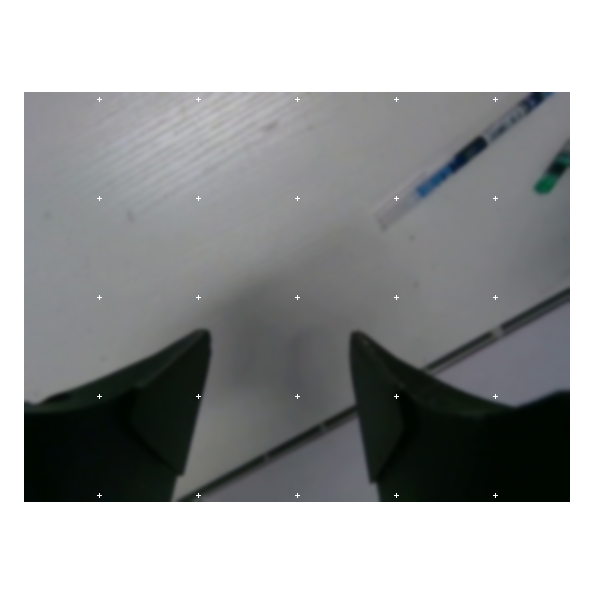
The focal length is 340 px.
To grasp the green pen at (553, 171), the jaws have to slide right.
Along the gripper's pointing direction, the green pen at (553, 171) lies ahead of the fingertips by 13 cm.
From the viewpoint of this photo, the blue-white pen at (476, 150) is 22 cm away.
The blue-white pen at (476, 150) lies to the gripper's right.
